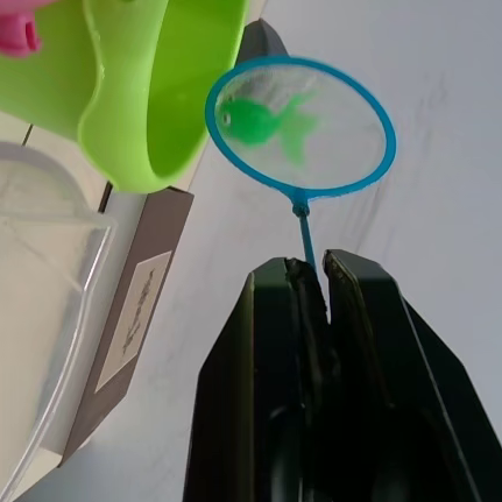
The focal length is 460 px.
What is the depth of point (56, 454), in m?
0.460
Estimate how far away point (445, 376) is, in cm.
6.2
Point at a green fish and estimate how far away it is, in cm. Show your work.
Position in the image: (247, 121)
Endpoints: (222, 102), (310, 132)
Apparent size = sqrt((310 - 222)^2 + (132 - 102)^2) = 93 px
Real size ≈ 3.6 cm
Depth = focal length * real size / apparent size = 460 * 3.6 / 93 = 17.8 cm
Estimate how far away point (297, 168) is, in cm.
17.1
